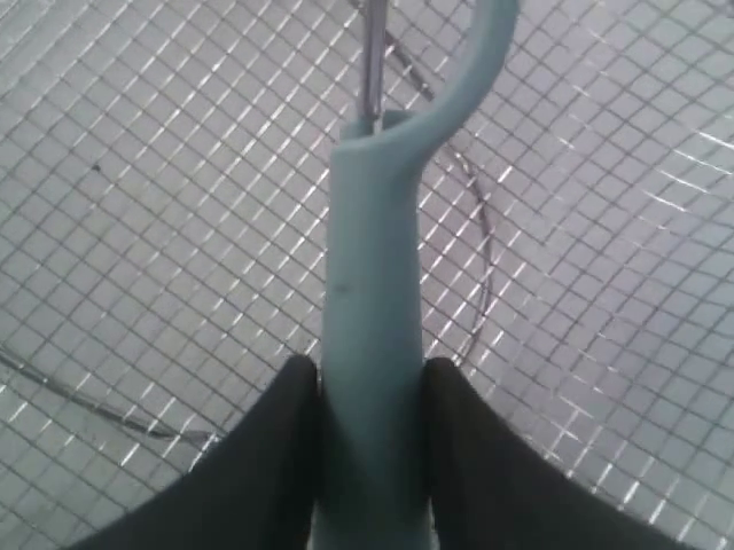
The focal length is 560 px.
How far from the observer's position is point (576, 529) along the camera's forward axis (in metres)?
0.06

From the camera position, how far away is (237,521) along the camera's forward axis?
0.06 meters

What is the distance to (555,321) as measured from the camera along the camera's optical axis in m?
0.28

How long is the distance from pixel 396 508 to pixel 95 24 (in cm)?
28.3

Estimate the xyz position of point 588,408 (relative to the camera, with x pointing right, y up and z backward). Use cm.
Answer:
(10.4, -7.3, -26.5)

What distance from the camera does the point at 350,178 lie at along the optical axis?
10.5 centimetres

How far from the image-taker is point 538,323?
280 mm

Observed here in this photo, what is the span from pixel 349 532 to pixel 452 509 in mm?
19

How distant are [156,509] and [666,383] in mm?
245

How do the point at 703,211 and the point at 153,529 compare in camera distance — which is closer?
the point at 153,529

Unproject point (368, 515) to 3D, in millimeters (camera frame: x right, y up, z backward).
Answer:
(0, -43, -93)

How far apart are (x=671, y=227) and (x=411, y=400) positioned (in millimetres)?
220

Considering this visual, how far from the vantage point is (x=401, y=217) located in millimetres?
105

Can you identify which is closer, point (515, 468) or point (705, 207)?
point (515, 468)

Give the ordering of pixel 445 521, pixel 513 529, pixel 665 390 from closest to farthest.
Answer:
pixel 513 529 < pixel 445 521 < pixel 665 390

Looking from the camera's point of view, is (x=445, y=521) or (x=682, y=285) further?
(x=682, y=285)

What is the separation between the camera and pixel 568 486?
0.239 ft

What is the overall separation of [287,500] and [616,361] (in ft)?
0.73

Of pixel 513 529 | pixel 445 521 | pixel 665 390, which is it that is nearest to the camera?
pixel 513 529

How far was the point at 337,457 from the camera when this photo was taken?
96 mm

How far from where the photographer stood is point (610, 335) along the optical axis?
268 mm

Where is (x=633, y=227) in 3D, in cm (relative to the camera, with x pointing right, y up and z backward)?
(13.0, 1.2, -27.6)

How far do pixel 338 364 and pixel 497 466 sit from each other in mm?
33
